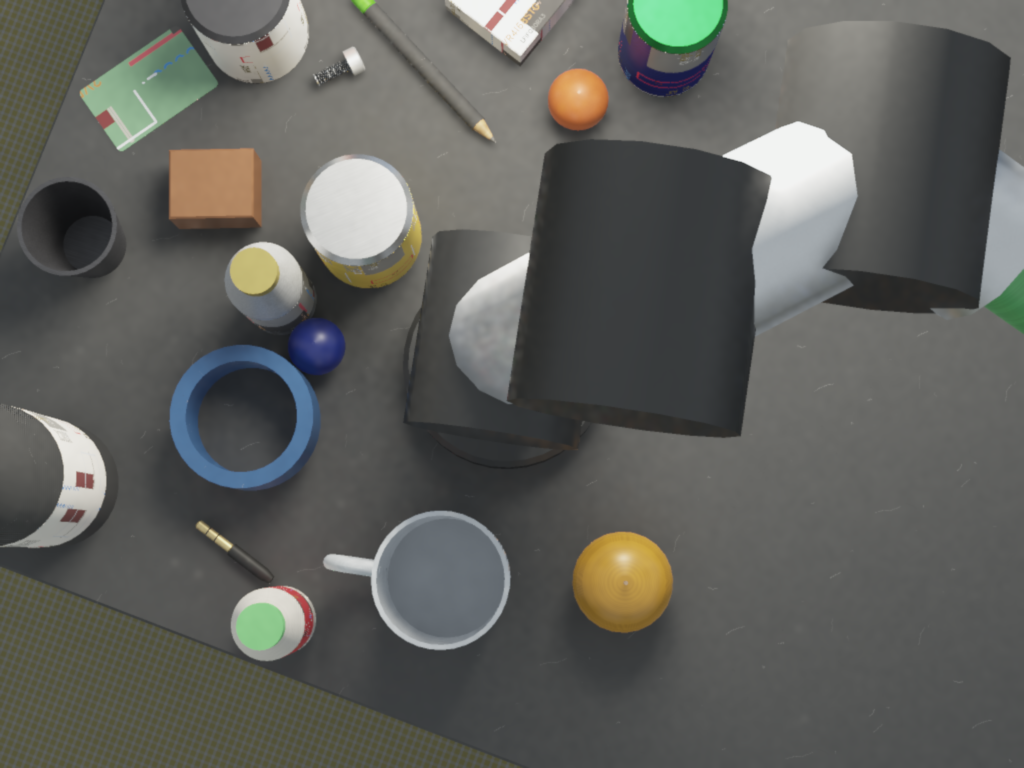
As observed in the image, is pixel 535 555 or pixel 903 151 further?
pixel 535 555

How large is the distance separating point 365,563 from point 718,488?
262 mm

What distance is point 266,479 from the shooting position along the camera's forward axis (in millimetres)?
1243

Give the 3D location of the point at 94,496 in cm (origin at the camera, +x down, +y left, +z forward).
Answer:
(7.5, 27.8, 122.2)

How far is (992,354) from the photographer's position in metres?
1.30

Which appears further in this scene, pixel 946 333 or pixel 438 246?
pixel 946 333

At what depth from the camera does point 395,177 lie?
1.20 metres

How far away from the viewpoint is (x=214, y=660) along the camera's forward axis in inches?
74.54

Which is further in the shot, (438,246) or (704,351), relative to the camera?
(438,246)

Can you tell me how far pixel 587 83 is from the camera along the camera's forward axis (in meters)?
1.27

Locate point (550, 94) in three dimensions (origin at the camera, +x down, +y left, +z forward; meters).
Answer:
(-0.203, -0.027, 1.285)

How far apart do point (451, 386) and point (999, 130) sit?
365 mm

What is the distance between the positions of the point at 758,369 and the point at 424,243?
9.96 inches

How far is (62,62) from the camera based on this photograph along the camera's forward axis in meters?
1.95

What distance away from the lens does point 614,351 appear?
79.7cm

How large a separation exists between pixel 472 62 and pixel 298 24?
0.13m

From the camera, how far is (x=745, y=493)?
1.29m
